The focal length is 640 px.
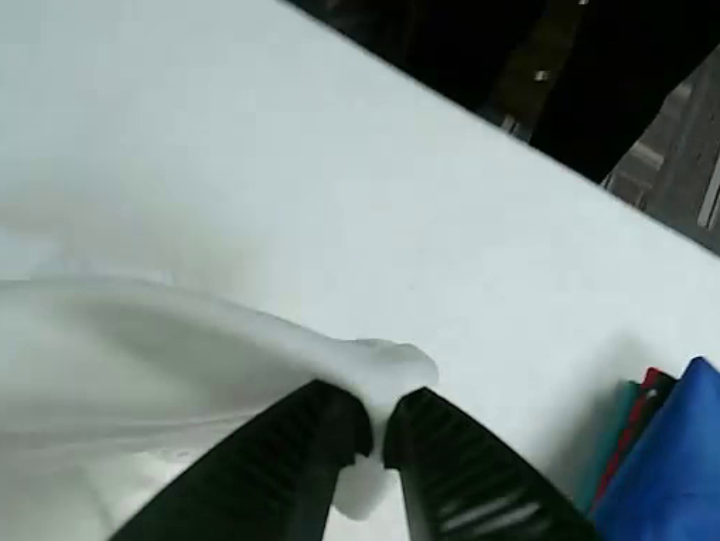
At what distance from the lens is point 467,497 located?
0.309 feet

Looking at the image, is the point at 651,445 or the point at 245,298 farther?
the point at 245,298

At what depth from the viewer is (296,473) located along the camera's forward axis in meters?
0.102

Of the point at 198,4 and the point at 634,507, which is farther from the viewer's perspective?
the point at 198,4

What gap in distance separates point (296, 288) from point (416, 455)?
285mm

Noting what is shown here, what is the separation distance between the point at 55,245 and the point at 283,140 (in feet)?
0.493

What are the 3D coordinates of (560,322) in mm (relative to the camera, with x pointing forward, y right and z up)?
(400, 129, -33)

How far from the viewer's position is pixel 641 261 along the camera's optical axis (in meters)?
0.427

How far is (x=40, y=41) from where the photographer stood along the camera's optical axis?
0.435m

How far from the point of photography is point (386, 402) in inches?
5.12

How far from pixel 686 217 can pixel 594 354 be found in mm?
1130

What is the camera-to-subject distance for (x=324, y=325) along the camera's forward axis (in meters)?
0.380

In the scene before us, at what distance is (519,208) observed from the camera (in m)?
0.431

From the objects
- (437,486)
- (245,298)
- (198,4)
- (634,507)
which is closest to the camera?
(437,486)

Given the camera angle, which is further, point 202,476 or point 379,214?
point 379,214

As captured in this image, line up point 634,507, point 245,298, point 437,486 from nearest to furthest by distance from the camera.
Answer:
1. point 437,486
2. point 634,507
3. point 245,298

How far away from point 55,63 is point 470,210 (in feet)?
0.928

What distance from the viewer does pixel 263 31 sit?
1.522 ft

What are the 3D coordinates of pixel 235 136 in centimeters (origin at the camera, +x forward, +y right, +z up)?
(42.5, -8.0, 8.7)

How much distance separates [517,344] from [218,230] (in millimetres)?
196

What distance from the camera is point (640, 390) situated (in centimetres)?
36.9

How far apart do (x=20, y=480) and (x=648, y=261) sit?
0.395 metres

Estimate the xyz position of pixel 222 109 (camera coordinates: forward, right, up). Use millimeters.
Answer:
(432, -90, 105)
